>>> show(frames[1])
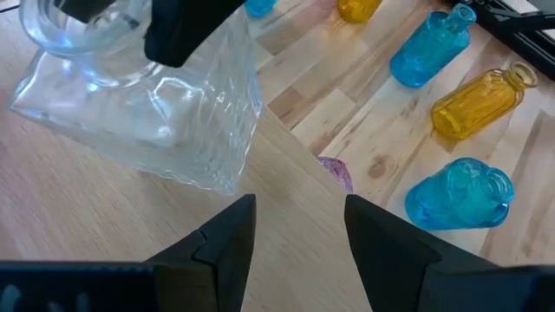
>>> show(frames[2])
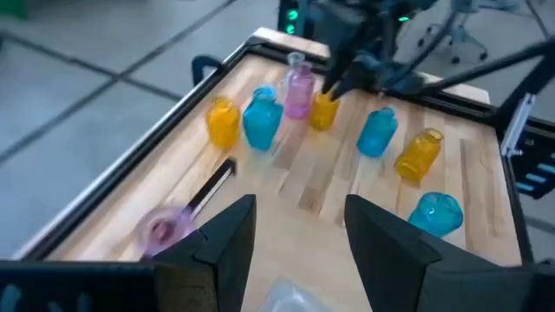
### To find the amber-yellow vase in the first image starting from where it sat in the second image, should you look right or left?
right

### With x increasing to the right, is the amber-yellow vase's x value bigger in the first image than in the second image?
yes

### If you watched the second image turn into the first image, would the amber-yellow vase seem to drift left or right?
right

